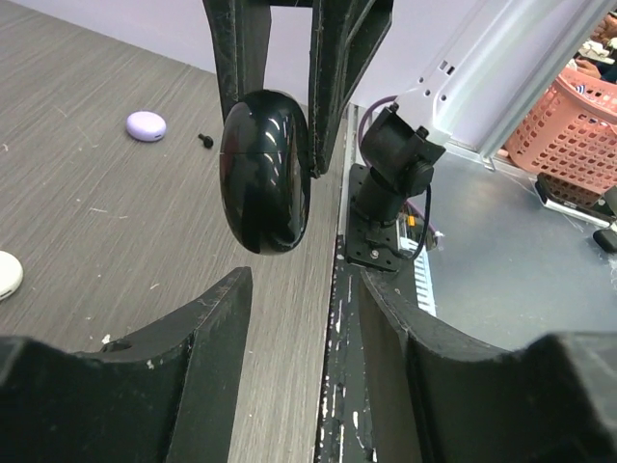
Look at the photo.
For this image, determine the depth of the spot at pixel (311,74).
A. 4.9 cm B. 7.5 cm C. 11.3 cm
C
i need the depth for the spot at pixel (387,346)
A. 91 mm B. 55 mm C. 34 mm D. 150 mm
A
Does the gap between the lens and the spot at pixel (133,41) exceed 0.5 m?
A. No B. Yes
B
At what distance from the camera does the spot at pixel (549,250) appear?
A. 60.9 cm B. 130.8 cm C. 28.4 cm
A
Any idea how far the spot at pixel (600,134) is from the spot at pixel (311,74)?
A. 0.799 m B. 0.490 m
A
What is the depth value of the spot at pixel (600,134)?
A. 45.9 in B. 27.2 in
B
